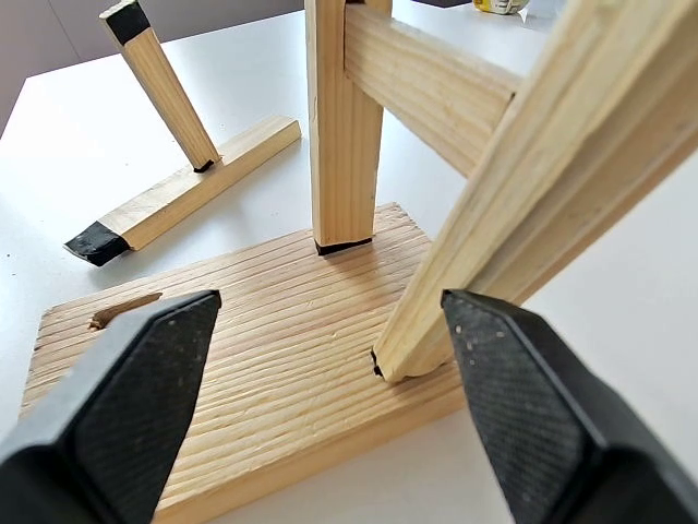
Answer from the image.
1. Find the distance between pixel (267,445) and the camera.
133 mm
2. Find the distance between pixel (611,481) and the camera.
47 mm
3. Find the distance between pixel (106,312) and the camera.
189 mm
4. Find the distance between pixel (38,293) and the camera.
235 mm
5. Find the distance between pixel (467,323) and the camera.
81 mm
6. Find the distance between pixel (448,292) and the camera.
87 mm
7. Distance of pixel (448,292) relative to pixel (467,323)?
10 mm
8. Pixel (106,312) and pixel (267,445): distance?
128 mm
